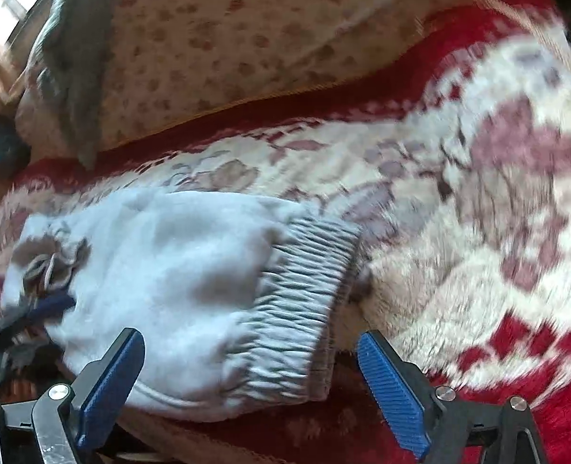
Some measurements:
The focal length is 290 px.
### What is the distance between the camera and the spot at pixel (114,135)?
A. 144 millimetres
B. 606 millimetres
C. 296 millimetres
B

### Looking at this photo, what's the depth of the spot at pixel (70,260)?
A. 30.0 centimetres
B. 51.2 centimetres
A

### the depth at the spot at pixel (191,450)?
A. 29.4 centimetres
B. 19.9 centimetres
B

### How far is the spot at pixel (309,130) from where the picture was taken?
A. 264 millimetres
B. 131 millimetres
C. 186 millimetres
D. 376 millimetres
D

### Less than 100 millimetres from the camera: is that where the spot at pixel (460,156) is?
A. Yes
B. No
B

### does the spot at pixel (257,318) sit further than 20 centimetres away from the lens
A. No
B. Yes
A

